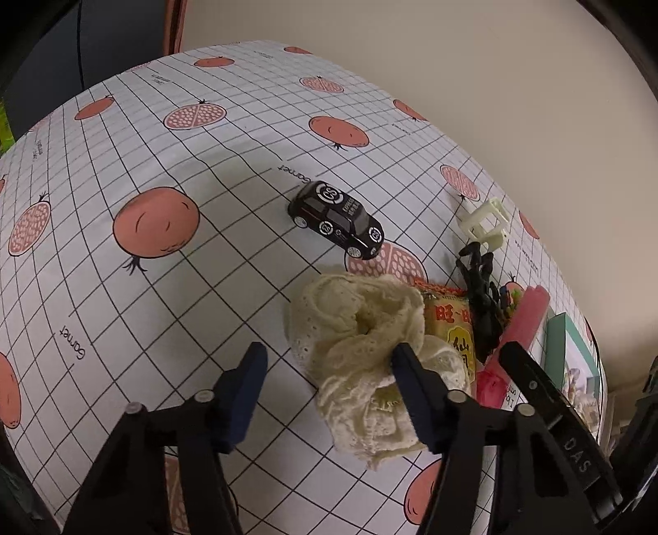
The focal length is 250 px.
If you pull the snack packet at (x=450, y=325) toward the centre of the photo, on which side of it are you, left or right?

left

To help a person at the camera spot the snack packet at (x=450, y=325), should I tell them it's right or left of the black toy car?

right

